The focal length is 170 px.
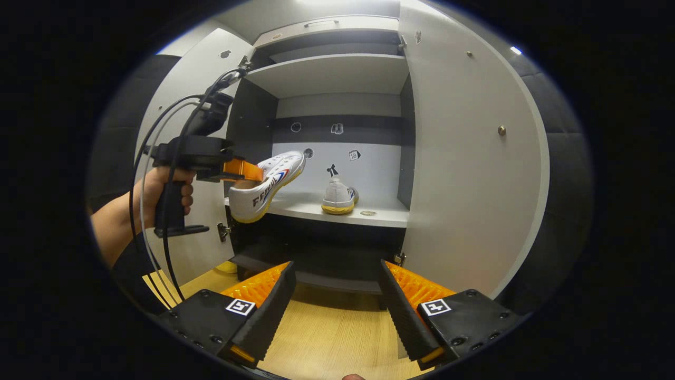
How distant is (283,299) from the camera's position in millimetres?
97

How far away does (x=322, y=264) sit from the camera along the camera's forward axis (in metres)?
0.430

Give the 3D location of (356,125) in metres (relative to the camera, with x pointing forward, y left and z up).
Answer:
(0.558, -0.063, 0.277)

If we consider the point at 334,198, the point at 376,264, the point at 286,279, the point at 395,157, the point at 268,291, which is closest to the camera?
the point at 268,291

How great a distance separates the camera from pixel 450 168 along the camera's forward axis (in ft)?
0.566

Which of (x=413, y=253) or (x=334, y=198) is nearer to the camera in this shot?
(x=413, y=253)

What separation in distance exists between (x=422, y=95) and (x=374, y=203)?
34.5 centimetres

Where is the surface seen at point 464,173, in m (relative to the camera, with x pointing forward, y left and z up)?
(0.142, -0.133, 0.024)

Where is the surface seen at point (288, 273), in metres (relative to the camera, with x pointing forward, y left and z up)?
(0.123, 0.042, -0.075)

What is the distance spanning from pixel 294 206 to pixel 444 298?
1.249ft

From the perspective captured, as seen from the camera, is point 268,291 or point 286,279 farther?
point 286,279

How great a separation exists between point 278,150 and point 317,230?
15.15 inches

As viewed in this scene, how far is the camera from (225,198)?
39.8 cm

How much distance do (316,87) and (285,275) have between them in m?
0.639

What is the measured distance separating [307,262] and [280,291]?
0.368 metres

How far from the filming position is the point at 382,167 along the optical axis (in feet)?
1.873

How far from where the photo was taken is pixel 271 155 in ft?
2.055

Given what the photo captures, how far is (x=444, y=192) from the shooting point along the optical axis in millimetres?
185

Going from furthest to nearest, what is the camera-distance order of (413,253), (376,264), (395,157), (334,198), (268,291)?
1. (395,157)
2. (376,264)
3. (334,198)
4. (413,253)
5. (268,291)

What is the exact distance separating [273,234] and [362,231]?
340 mm

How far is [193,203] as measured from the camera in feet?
0.934

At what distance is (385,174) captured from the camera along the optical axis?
1.884 ft

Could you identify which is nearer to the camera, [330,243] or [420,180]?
[420,180]
